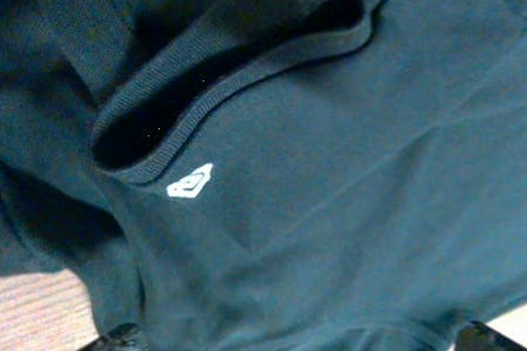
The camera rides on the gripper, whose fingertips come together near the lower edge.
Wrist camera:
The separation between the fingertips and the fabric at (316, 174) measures 9 cm.
